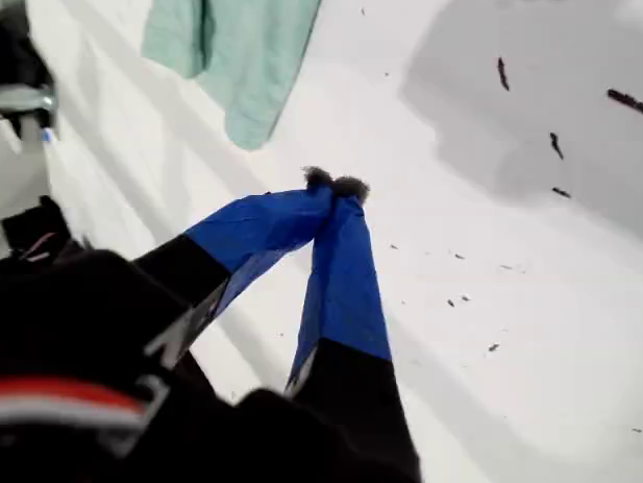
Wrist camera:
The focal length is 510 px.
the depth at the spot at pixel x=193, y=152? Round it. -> 38 cm
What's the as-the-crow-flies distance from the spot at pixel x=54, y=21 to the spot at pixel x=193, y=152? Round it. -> 21 cm
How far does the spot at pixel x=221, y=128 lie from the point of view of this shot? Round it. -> 34 cm
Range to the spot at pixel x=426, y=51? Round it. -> 21 cm
